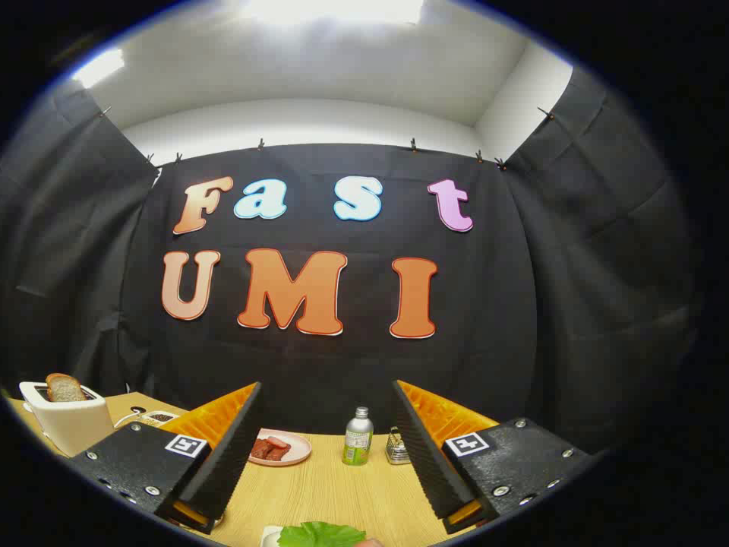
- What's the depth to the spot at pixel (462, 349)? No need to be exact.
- approximately 31 in
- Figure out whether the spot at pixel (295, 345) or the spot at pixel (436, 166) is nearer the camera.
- the spot at pixel (295, 345)
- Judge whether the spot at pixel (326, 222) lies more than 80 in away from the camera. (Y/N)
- N
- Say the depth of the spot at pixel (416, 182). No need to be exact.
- approximately 40 in
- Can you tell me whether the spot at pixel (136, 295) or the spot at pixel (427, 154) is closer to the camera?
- the spot at pixel (136, 295)
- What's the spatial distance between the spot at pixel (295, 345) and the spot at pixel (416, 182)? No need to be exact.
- approximately 35 in
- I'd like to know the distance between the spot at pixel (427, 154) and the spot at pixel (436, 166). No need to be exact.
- approximately 4 in
